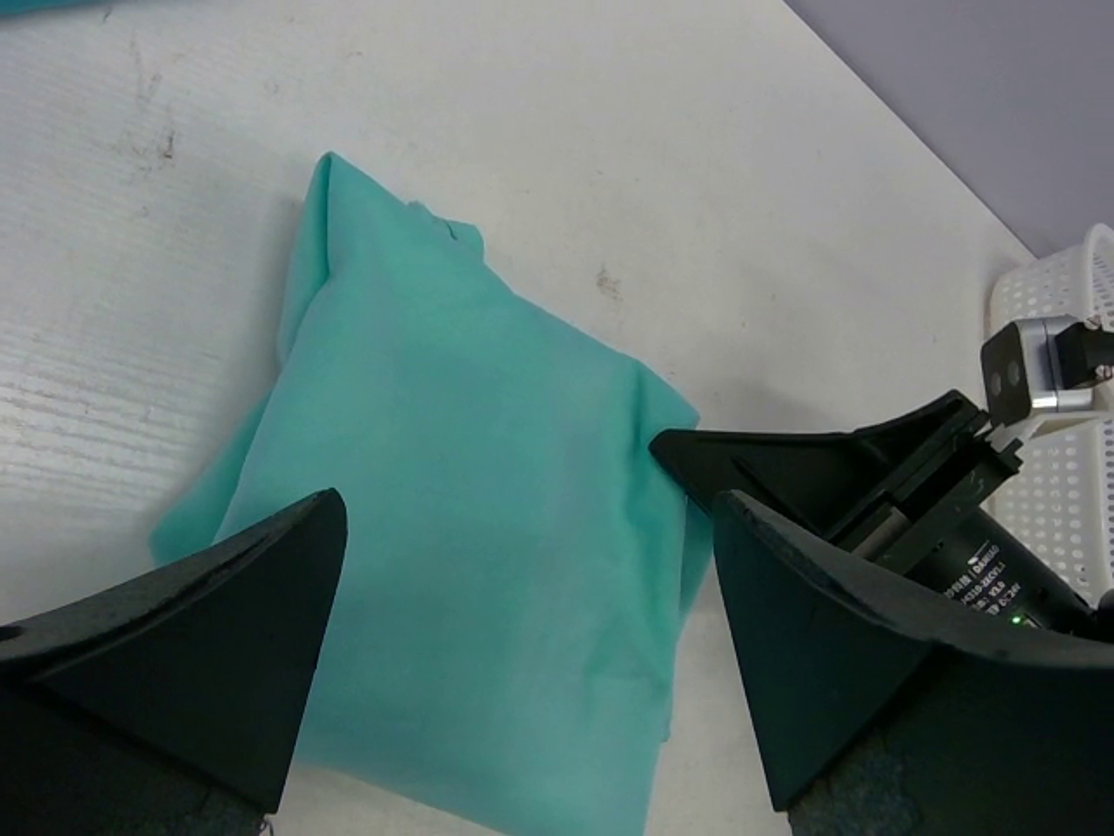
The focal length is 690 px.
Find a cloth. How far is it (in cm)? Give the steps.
Location: (524, 561)
Edge pixels: (357, 774), (559, 321)
Apparent span = sqrt((559 - 357)**2 + (774 - 321)**2) = 496 px
Actual span ~ 18.0 cm
Distance from the camera = focal length * actual span / apparent span = 690 * 18.0 / 496 = 25.0 cm
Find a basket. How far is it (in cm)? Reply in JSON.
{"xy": [1053, 505], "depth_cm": 55.2}
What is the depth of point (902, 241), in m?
0.542
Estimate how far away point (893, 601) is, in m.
0.085
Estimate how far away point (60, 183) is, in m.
0.203
